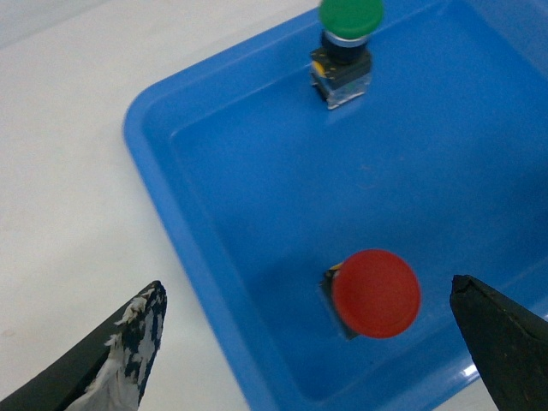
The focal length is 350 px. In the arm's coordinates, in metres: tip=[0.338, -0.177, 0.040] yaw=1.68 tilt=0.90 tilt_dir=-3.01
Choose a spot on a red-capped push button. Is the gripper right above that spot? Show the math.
Red-capped push button: at (376, 294)
Spot straight below the gripper: (306, 320)
Gap right in the picture: about 0.029 m
Gap up in the picture: about 0.005 m
Picture right, in the arm's axes = (cos(yaw), sin(yaw)) = (cos(1.68), sin(1.68)) = (-0.109, 0.994)
Picture up, in the arm's axes = (-sin(yaw), cos(yaw)) = (-0.994, -0.109)
Move = gap right * picture right + gap up * picture up = 0.029 * (-0.109, 0.994) + 0.005 * (-0.994, -0.109) = (-0.008, 0.028) m
Goal = tip + move = (0.338, -0.177) + (-0.008, 0.028) = (0.330, -0.149) m
Length of the move = sqrt((-0.008)^2 + 0.028^2) = 0.029 m
Lined up (within 0.02 m)? 0.029 >= 0.02, so no
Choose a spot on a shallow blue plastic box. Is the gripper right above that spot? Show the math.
Shallow blue plastic box: at (215, 248)
Spot straight below the gripper: (306, 320)
Gap right in the picture: about -0.057 m
Gap up in the picture: about 0.047 m
Picture right, in the arm's axes = (cos(yaw), sin(yaw)) = (cos(1.68), sin(1.68)) = (-0.109, 0.994)
Picture up, in the arm's axes = (-sin(yaw), cos(yaw)) = (-0.994, -0.109)
Move = gap right * picture right + gap up * picture up = -0.057 * (-0.109, 0.994) + 0.047 * (-0.994, -0.109) = (-0.041, -0.062) m
Goal = tip + move = (0.338, -0.177) + (-0.041, -0.062) = (0.297, -0.239) m
Length of the move = sqrt((-0.041)^2 + (-0.062)^2) = 0.074 m
Lined up (within 0.02 m)? 0.074 >= 0.02, so no
